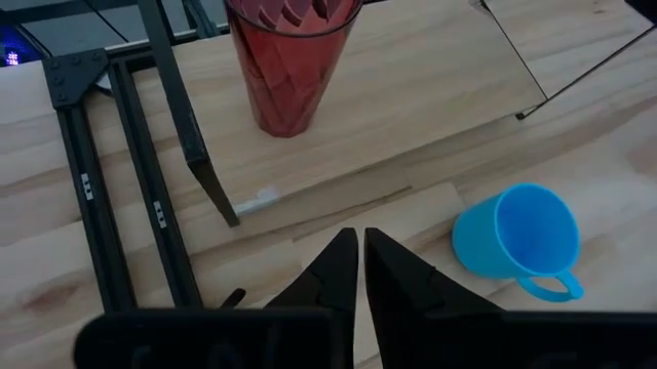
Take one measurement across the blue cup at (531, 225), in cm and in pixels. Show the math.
Actual size ≈ 9.0 cm
Edges: (512, 276), (546, 188)
Apparent size = √((546 − 512)² + (276 − 188)²) = 94 px
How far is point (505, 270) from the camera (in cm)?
30.5
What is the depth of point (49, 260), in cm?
31.3
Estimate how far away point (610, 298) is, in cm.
39.4
